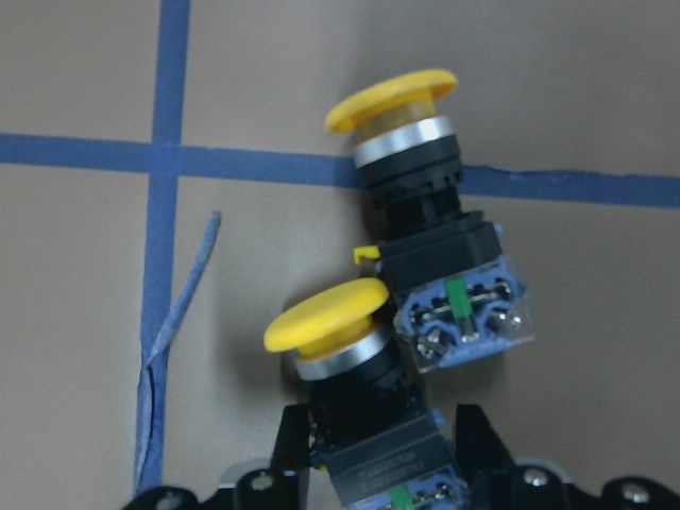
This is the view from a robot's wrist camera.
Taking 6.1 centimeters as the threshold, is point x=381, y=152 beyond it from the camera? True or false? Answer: true
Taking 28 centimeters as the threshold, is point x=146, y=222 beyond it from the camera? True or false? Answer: false
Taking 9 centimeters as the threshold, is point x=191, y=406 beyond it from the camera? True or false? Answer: true
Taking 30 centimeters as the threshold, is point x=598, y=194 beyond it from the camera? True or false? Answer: false
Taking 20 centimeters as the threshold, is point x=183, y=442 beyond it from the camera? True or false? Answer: false
